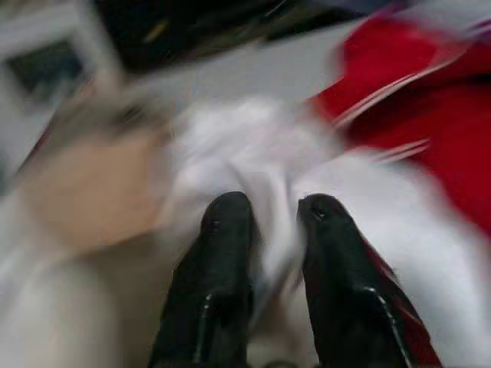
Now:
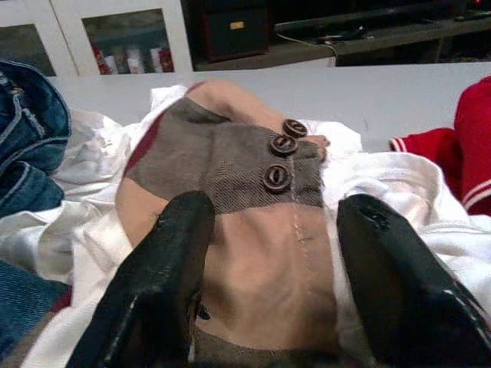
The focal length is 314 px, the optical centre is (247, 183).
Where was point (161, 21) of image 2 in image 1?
[68, 47]
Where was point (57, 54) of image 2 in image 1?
out of view
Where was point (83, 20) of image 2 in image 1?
out of view
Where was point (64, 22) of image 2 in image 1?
out of view
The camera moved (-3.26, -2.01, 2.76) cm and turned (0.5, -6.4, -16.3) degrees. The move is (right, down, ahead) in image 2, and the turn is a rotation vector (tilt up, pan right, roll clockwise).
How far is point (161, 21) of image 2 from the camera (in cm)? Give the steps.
Same point in image 1: (68, 47)
Lens distortion: small
Without the rotation = (68, 47) rotated by (-0.5, 6.4, 16.3) degrees = (154, 19)
Shift in x = 154 - 161 = -7 px, too small to triangulate
Depth ≈ 104.3 cm
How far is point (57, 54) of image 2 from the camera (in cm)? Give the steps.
Same point in image 1: out of view, so can't triangulate
Depth ≈ 99.0 cm
